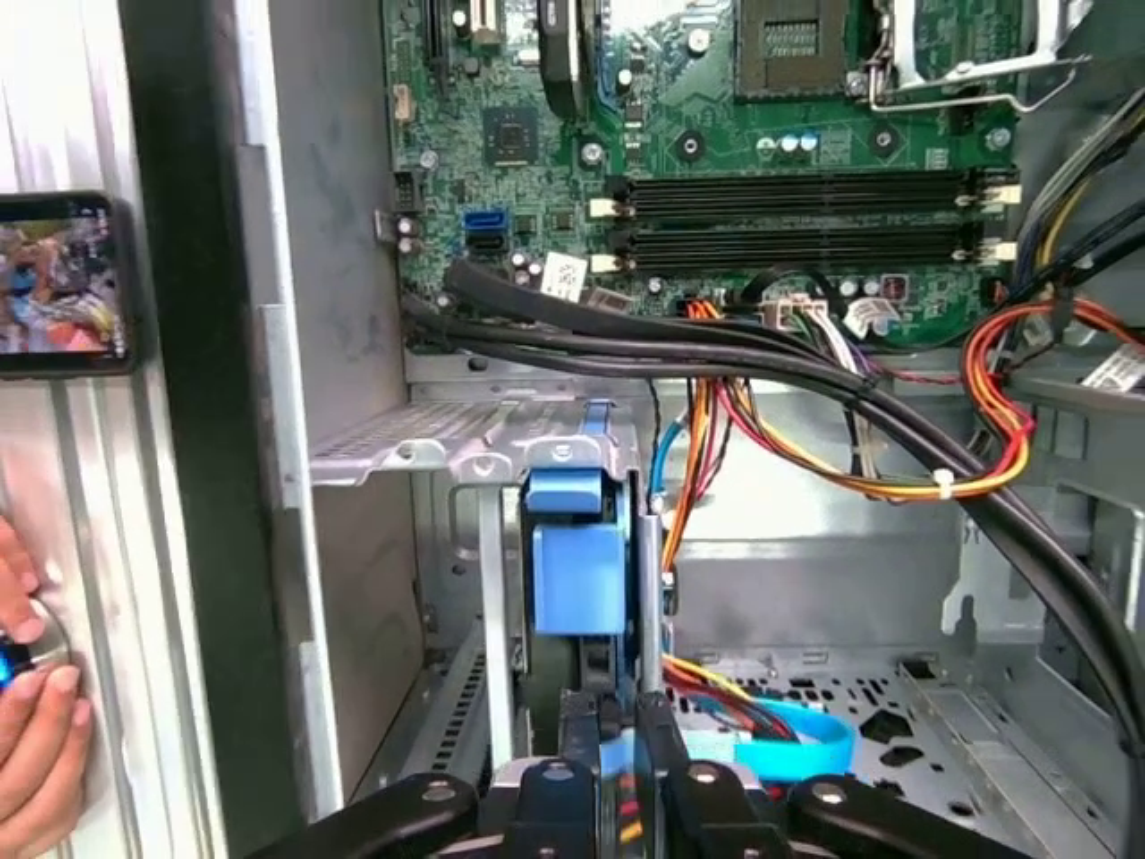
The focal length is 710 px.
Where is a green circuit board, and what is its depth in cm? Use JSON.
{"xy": [534, 178], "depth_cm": 28.5}
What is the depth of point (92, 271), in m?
0.31
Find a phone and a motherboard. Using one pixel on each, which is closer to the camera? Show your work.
Phone: at (65, 278), depth: about 31.1 cm
Motherboard: at (634, 156), depth: about 28.0 cm
Depths: 28.0 < 31.1
Closer to the camera: motherboard
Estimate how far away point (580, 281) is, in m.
0.22
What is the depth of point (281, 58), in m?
0.20
